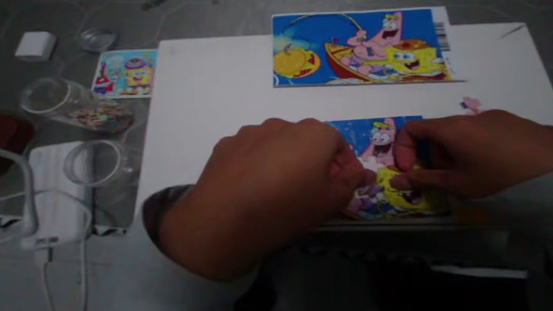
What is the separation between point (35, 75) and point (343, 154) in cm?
46.9

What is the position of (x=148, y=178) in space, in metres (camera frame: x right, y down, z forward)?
(-0.102, 0.024, 0.261)

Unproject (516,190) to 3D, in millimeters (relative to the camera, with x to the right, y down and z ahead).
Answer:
(111, 21, 153)

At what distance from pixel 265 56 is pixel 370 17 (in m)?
0.111

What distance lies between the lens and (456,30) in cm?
26.1

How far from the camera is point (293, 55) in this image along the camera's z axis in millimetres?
269

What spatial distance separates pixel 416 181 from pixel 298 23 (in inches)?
8.15

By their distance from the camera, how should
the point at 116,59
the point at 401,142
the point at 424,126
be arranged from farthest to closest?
the point at 116,59 > the point at 401,142 > the point at 424,126

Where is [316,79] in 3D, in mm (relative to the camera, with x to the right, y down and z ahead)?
(36, -88, 262)

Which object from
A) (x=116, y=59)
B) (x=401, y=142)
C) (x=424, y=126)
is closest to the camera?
(x=424, y=126)

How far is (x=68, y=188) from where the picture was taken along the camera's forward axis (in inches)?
14.66

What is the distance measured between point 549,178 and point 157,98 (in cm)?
27.1

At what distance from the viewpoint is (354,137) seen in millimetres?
259

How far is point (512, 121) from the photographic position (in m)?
0.179

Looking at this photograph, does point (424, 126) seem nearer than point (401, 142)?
Yes

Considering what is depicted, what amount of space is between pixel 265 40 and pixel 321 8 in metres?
0.227

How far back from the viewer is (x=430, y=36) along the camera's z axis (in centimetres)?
26.5

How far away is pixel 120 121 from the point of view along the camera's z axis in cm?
38.8

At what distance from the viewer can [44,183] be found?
14.76 inches

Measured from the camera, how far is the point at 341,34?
0.270m

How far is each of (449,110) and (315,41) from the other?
0.139m
